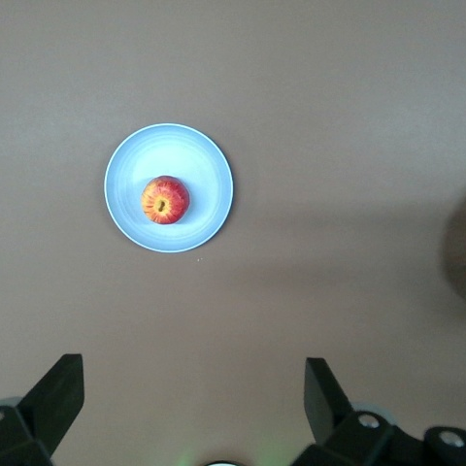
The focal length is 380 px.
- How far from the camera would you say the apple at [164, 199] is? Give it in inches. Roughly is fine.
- 22 inches
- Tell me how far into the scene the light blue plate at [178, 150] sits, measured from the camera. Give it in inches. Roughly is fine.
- 23 inches
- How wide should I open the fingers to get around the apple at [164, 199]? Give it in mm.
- 71 millimetres
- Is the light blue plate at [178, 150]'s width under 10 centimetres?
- no
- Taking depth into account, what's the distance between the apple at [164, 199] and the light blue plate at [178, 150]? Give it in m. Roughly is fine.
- 0.09 metres
